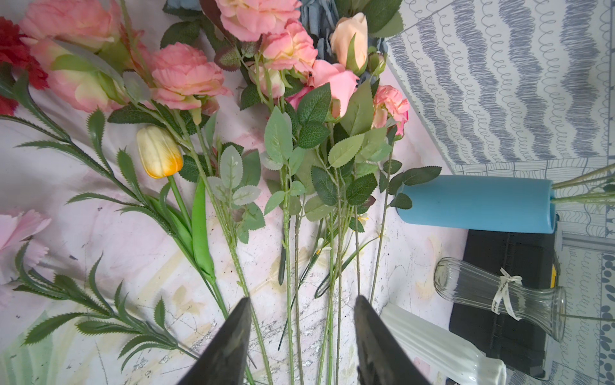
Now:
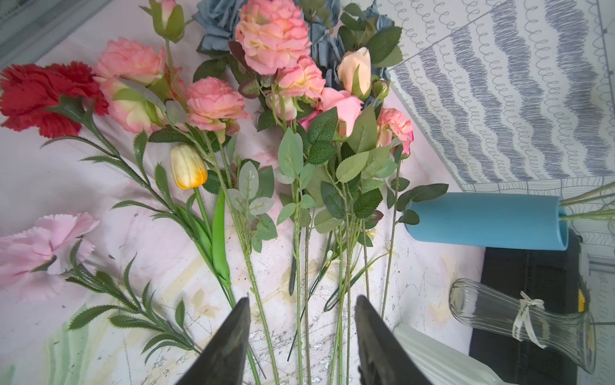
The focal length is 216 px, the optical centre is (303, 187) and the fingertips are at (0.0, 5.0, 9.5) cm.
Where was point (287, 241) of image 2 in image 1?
[275, 229]
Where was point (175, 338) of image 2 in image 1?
[156, 339]
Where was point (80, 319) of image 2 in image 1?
[39, 330]
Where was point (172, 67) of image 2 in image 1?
[130, 29]
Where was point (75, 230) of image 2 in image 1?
[18, 232]
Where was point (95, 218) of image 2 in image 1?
[46, 215]
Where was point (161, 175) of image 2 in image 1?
[126, 162]
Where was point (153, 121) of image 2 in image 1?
[111, 98]
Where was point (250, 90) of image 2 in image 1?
[229, 60]
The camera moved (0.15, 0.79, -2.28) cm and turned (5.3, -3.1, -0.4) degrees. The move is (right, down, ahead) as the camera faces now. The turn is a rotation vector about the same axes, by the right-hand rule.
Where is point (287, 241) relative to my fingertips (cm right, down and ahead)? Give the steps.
Same point in image 1: (275, 229)
Lens distortion: small
With the camera's turn undone = (275, 229) rotated by (-5.3, 3.1, 0.4) degrees = (286, 250)
Parallax in y = 250 - 241 = 9 px, too small to triangulate
Depth ≈ 31.1 cm
Right of the camera ≈ -2.3 cm
Down from the camera ≈ 7.3 cm
Offset = (right, down, depth) - fingertips = (-2.3, 7.3, 31.1) - (0.0, 5.0, 9.5) = (-2.3, 2.3, 21.6) cm
Between the fingers? no
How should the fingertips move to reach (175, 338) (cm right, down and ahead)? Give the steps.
Same point in image 1: (156, 339)
Lens distortion: small
With the camera's turn undone = (156, 339) rotated by (-5.3, 3.1, 0.4) degrees = (162, 364)
Parallax in y = 364 - 338 = 26 px
Pixels from centre = 364 - 187 = 177 px
Depth = (focal length · move down - pixels from centre · move ahead) / parallax = (216 · 0.79 - 177 · (-2.28)) / 26 = (170.64 - (-403.56)) / 26 = 574.2 / 26 = 22.1 cm
Right of the camera ≈ -13.1 cm
Down from the camera ≈ 14.5 cm
Offset = (right, down, depth) - fingertips = (-13.1, 14.5, 22.1) - (0.0, 5.0, 9.5) = (-13.1, 9.5, 12.6) cm
Between the fingers? no
